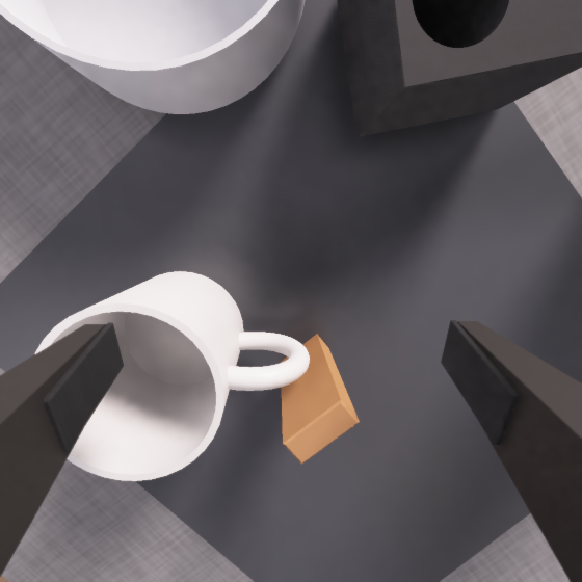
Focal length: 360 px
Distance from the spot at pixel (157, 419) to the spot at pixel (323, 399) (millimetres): 91
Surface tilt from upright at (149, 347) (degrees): 90
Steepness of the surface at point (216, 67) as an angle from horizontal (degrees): 90
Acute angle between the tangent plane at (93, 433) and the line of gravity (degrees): 0
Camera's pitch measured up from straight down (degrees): 11
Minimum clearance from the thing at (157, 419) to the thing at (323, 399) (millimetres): 6
